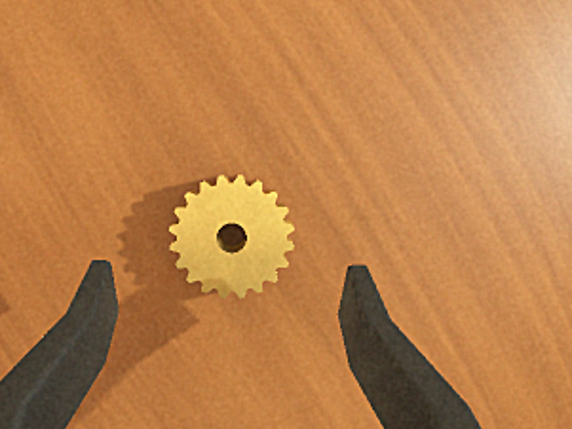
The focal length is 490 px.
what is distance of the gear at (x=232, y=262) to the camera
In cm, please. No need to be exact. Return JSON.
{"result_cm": 17}
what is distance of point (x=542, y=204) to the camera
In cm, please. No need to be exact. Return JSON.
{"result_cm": 20}
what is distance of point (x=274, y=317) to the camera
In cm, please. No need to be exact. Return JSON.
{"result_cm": 19}
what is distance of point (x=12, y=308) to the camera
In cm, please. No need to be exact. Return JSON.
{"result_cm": 18}
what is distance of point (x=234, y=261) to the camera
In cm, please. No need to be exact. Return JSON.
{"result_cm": 17}
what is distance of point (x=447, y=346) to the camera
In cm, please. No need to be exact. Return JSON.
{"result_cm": 20}
